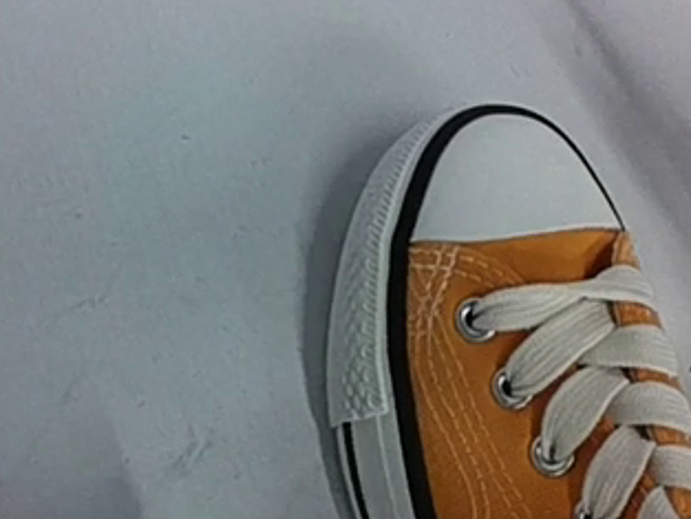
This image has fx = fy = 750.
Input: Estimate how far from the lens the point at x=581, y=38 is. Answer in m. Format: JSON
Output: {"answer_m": 0.281}
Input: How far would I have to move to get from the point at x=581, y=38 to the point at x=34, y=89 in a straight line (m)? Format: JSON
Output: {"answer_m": 0.204}
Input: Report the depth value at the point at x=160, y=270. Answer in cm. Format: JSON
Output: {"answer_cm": 18.7}
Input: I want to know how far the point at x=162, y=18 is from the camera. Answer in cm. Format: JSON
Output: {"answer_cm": 22.0}
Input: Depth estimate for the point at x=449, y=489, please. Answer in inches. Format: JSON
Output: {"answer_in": 6.0}
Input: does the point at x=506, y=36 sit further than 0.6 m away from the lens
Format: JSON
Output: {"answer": false}
